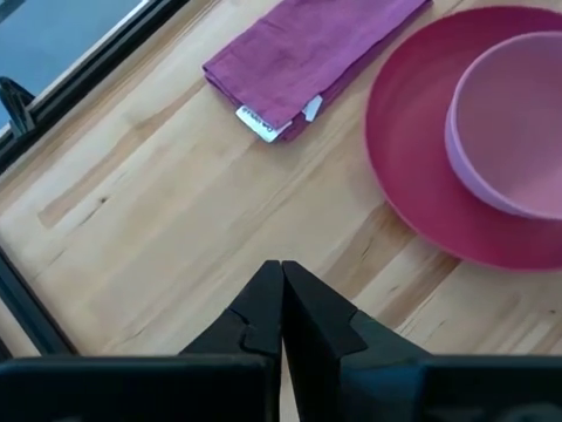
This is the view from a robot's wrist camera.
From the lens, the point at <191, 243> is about 38.1 centimetres away.
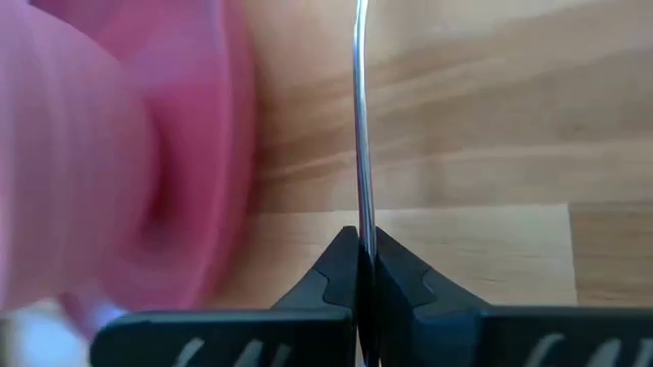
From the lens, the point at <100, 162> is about 13.5 centimetres away.
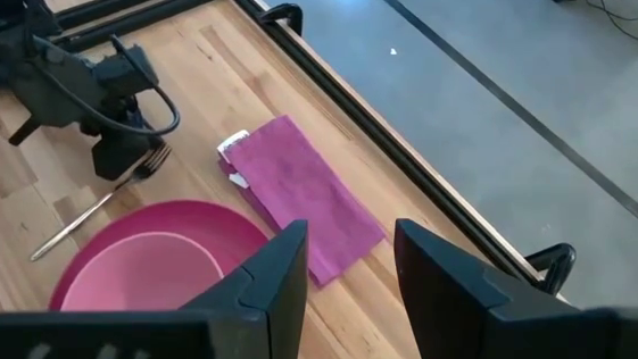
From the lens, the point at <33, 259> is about 43.1 centimetres away.
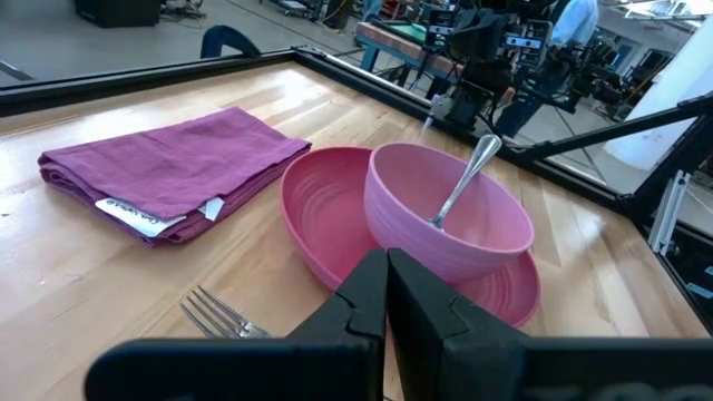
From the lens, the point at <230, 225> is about 30.2 centimetres away.
